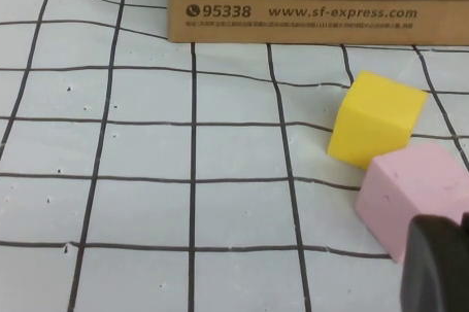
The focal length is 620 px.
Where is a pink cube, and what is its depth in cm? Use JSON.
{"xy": [416, 199], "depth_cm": 26.2}
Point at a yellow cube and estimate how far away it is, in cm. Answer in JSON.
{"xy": [375, 117], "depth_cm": 30.0}
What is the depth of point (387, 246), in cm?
28.2
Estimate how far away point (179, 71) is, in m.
0.368
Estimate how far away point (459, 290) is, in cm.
8.4
